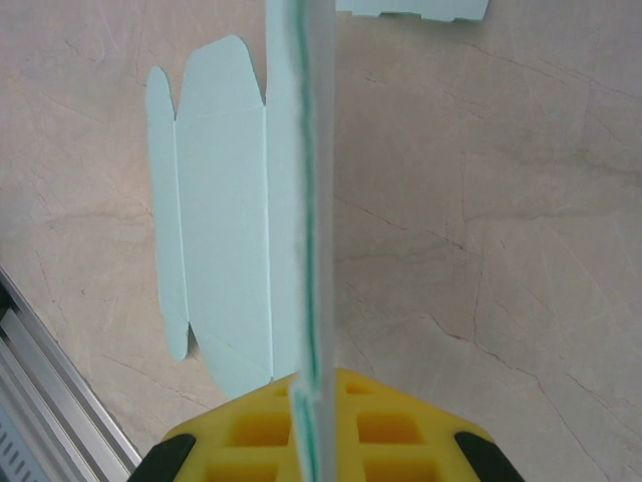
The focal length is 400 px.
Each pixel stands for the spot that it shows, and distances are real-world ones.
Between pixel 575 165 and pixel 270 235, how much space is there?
17.6cm

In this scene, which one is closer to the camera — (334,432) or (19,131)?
(334,432)

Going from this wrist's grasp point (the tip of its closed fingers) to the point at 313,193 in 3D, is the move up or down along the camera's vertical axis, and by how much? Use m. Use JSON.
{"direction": "up", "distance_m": 0.064}

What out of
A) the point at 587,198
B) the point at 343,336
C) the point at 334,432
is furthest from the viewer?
the point at 343,336

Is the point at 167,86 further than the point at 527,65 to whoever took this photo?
Yes

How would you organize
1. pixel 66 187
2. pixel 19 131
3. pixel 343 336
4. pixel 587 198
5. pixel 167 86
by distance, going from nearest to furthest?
pixel 587 198
pixel 343 336
pixel 167 86
pixel 66 187
pixel 19 131

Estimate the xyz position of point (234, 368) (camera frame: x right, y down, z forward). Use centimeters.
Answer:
(-5.4, 8.3, 25.9)

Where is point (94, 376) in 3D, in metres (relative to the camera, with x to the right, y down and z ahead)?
(-0.188, 0.113, 0.331)

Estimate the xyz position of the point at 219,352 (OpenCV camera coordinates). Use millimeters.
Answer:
(-66, 75, 268)

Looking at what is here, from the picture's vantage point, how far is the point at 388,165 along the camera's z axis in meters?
0.257

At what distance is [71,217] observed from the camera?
352 millimetres

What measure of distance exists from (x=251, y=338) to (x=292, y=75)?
15.9 centimetres

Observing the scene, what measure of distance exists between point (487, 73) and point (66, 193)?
1.170 feet

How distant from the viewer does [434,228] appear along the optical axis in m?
0.245

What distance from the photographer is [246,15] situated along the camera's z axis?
0.989 feet

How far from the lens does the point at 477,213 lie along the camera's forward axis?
0.776ft

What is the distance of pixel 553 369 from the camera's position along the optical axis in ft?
0.716

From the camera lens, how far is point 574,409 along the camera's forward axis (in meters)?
0.213

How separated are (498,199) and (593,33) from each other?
4.14 inches

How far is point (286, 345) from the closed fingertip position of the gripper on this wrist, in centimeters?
13.4

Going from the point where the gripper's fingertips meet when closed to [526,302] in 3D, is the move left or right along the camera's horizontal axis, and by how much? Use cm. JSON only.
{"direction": "right", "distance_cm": 11.9}

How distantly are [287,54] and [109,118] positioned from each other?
0.195 meters

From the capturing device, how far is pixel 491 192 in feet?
0.770

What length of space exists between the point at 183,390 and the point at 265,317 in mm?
124

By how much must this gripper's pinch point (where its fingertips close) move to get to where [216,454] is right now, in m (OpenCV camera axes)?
(-0.016, -0.003, -0.034)

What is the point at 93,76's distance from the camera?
1.160 feet
